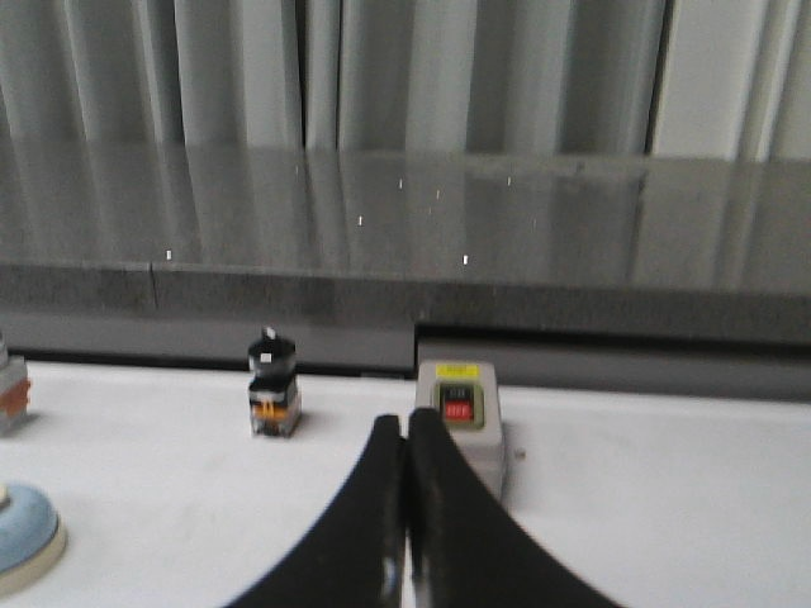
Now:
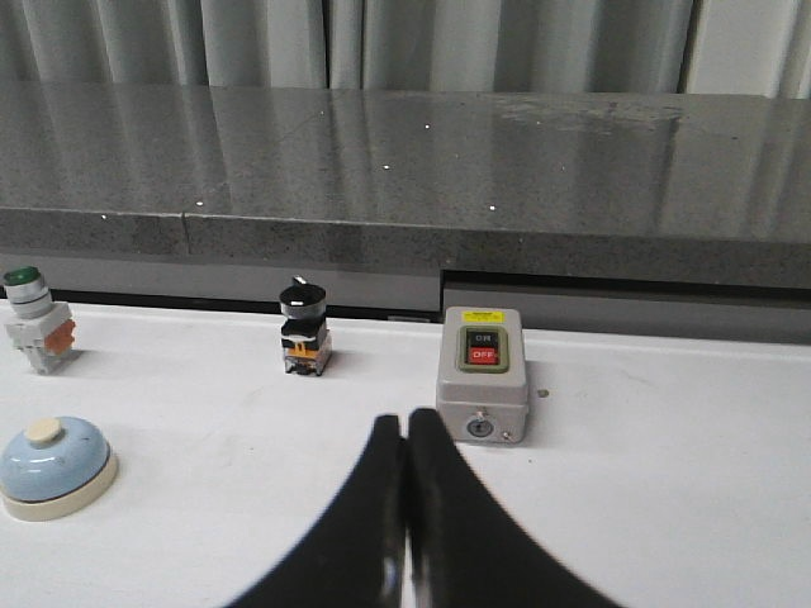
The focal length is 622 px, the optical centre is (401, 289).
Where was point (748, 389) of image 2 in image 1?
[727, 445]
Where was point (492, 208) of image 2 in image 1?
[465, 261]
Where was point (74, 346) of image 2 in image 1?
[28, 408]
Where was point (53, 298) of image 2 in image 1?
[10, 355]
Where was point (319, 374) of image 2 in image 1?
[288, 436]
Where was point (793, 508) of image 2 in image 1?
[781, 569]
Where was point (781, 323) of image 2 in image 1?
[756, 377]
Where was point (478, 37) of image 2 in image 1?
[450, 101]
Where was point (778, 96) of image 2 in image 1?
[738, 159]
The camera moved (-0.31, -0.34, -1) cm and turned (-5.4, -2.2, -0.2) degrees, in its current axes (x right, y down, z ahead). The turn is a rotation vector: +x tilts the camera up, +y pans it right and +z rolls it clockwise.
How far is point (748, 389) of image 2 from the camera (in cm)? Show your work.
Match in image 1: (727, 445)
Lens distortion: small
Corrected for the turn = (727, 445) rotated by (5.4, 2.2, 0.2) degrees = (751, 388)
Shift in x = 751 - 748 = 3 px, too small to triangulate
Depth by eye ≈ 47.2 cm
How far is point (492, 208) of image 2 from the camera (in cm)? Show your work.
Match in image 1: (465, 261)
Lens distortion: small
Corrected for the turn = (465, 261) rotated by (5.4, 2.2, 0.2) degrees = (490, 202)
Shift in y = 202 - 208 = -6 px, too small to triangulate
Depth by eye ≈ 54.5 cm
